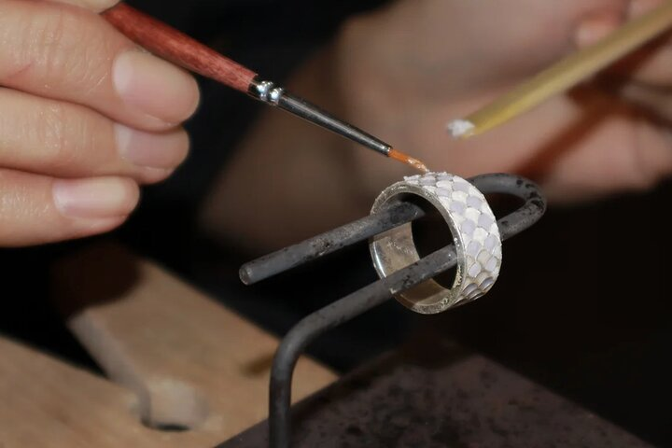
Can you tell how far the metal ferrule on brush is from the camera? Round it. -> approx. 8 inches
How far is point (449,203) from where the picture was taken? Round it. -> approx. 7 inches
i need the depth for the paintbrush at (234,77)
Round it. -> approx. 8 inches
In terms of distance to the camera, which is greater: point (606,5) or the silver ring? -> point (606,5)
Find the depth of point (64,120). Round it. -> approx. 9 inches
